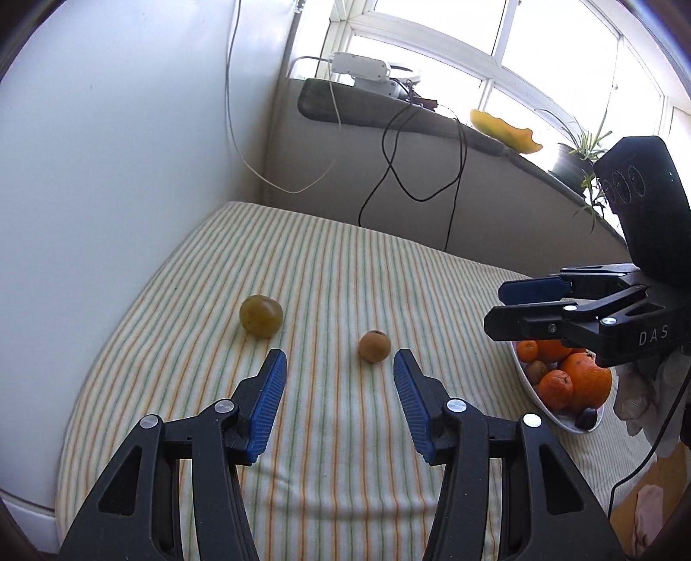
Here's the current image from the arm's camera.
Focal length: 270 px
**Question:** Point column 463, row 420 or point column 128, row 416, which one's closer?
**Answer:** Going with point column 463, row 420.

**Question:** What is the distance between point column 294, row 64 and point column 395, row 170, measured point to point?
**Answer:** Estimated: 29.9 cm.

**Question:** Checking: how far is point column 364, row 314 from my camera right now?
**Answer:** Depth: 24.3 cm.

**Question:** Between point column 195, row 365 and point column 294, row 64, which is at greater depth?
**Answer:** Point column 294, row 64 is the farther one.

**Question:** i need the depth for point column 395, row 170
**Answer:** About 46.4 cm from the camera.

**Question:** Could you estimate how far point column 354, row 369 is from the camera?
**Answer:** Close to 19.6 cm.

